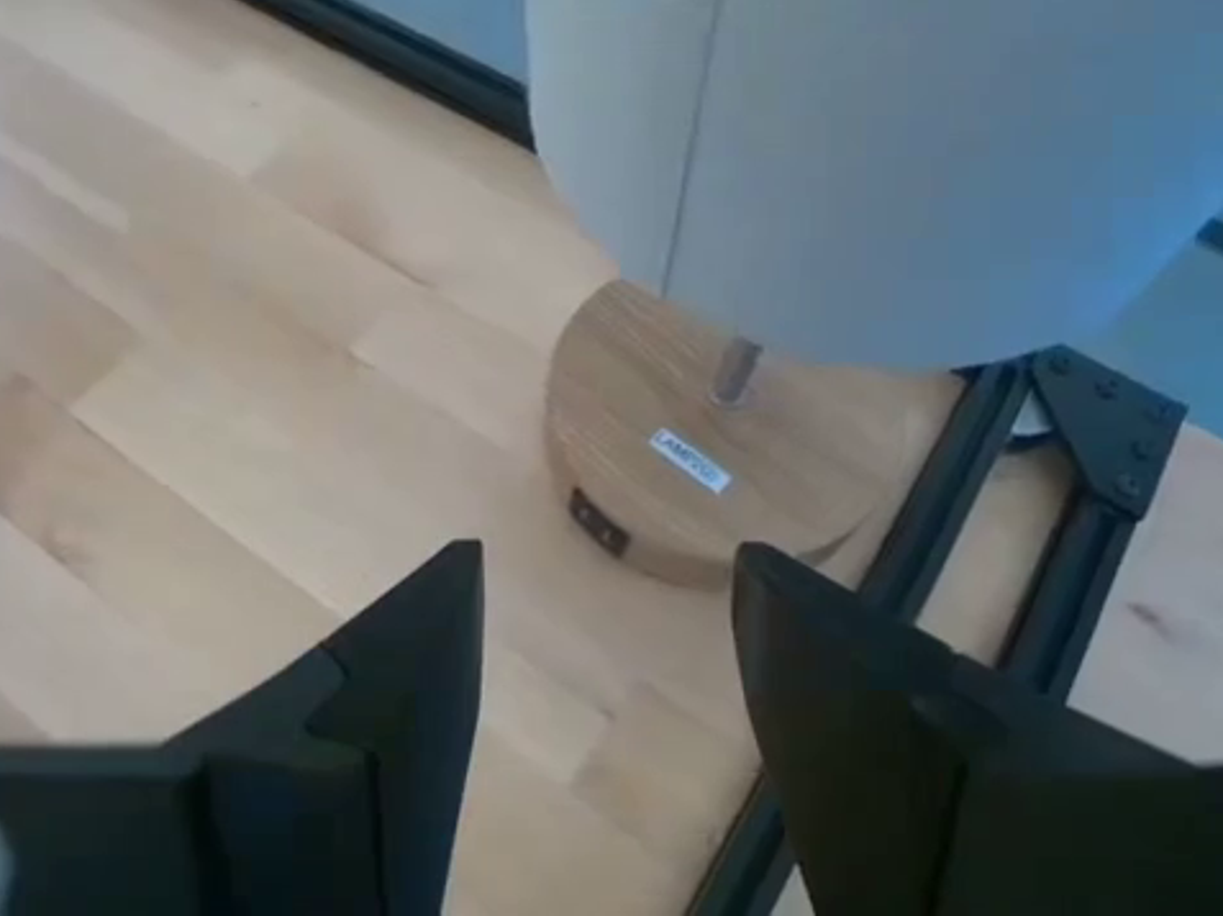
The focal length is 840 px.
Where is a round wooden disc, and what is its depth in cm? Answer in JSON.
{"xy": [803, 450], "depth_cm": 31.6}
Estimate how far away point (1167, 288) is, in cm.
149.2
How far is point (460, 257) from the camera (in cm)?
39.5
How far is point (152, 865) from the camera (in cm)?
3.6
